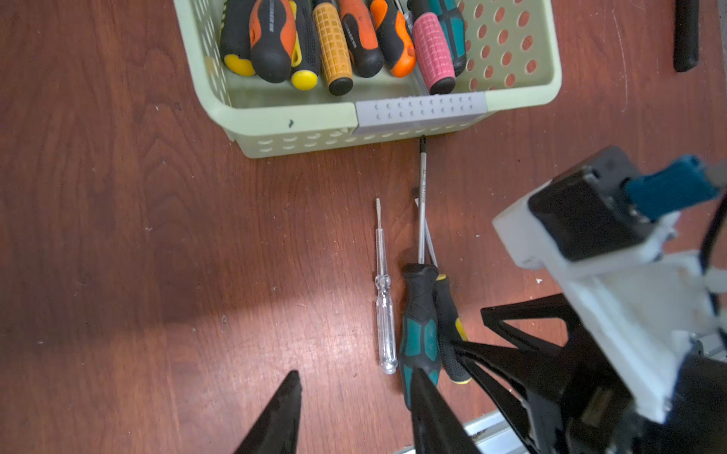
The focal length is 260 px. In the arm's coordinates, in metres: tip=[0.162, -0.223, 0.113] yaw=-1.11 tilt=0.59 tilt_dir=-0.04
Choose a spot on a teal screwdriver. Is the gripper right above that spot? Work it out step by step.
Teal screwdriver: pixel (417, 352)
Going straight down, the gripper lands at: (313, 312)
Offset right in the picture ~ 0.077 m
Offset up in the picture ~ -0.029 m
Picture right, in the arm's axes = (cos(yaw), sin(yaw)) = (cos(-1.11), sin(-1.11)) = (0.445, -0.896)
Picture up, in the arm's axes = (-sin(yaw), cos(yaw)) = (0.896, 0.445)
Move = offset right * picture right + offset up * picture up = 0.077 * (0.445, -0.896) + (-0.029) * (0.896, 0.445) = (0.008, -0.082) m
Target = tip + move = (0.162, -0.223) + (0.008, -0.082) = (0.170, -0.305) m
Length of the move = sqrt(0.008**2 + (-0.082)**2) = 0.082 m
Lined up (within 0.02 m)? 0.082 >= 0.02, so no
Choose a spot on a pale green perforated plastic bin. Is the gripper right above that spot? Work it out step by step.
Pale green perforated plastic bin: pixel (278, 120)
Going straight down, the gripper lands at: (313, 312)
Offset right in the picture ~ -0.028 m
Offset up in the picture ~ 0.097 m
Picture right, in the arm's axes = (cos(yaw), sin(yaw)) = (cos(-1.11), sin(-1.11)) = (0.445, -0.896)
Picture up, in the arm's axes = (-sin(yaw), cos(yaw)) = (0.896, 0.445)
Move = offset right * picture right + offset up * picture up = -0.028 * (0.445, -0.896) + 0.097 * (0.896, 0.445) = (0.074, 0.068) m
Target = tip + move = (0.162, -0.223) + (0.074, 0.068) = (0.236, -0.155) m
Length of the move = sqrt(0.074**2 + 0.068**2) = 0.100 m
Lined up (within 0.02 m)? 0.100 >= 0.02, so no
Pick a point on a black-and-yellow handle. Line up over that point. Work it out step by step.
Black-and-yellow handle: pixel (231, 54)
Going straight down, the gripper lands at: (313, 312)
Offset right in the picture ~ -0.055 m
Offset up in the picture ~ 0.158 m
Picture right, in the arm's axes = (cos(yaw), sin(yaw)) = (cos(-1.11), sin(-1.11)) = (0.445, -0.896)
Picture up, in the arm's axes = (-sin(yaw), cos(yaw)) = (0.896, 0.445)
Move = offset right * picture right + offset up * picture up = -0.055 * (0.445, -0.896) + 0.158 * (0.896, 0.445) = (0.117, 0.120) m
Target = tip + move = (0.162, -0.223) + (0.117, 0.120) = (0.279, -0.103) m
Length of the move = sqrt(0.117**2 + 0.120**2) = 0.168 m
Lined up before moving (within 0.02 m)? 0.168 >= 0.02, so no
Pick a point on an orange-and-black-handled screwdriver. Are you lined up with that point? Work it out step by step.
Orange-and-black-handled screwdriver: pixel (271, 16)
Going straight down, the gripper lands at: (313, 312)
Offset right in the picture ~ -0.032 m
Offset up in the picture ~ 0.168 m
Picture right, in the arm's axes = (cos(yaw), sin(yaw)) = (cos(-1.11), sin(-1.11)) = (0.445, -0.896)
Picture up, in the arm's axes = (-sin(yaw), cos(yaw)) = (0.896, 0.445)
Move = offset right * picture right + offset up * picture up = -0.032 * (0.445, -0.896) + 0.168 * (0.896, 0.445) = (0.136, 0.103) m
Target = tip + move = (0.162, -0.223) + (0.136, 0.103) = (0.298, -0.120) m
Length of the move = sqrt(0.136**2 + 0.103**2) = 0.171 m
Lined up (within 0.02 m)? 0.171 >= 0.02, so no
